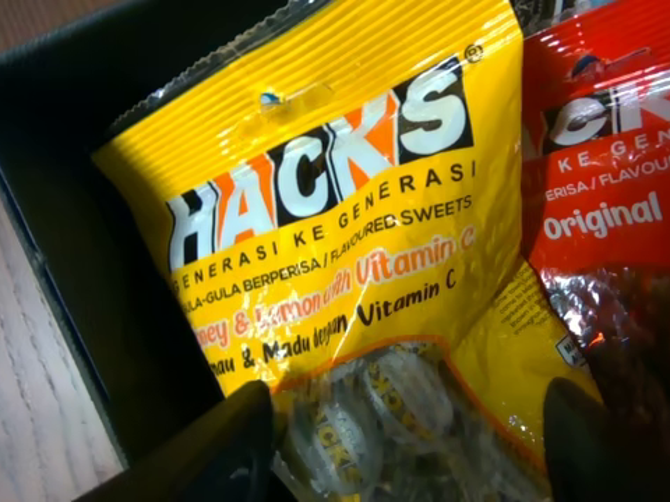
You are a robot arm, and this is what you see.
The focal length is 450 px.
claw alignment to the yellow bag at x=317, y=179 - 1.9 centimeters left; 4.3 centimeters up
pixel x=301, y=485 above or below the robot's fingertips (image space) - below
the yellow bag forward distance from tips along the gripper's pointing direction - 2.6 centimeters
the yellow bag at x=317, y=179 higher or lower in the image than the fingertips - higher
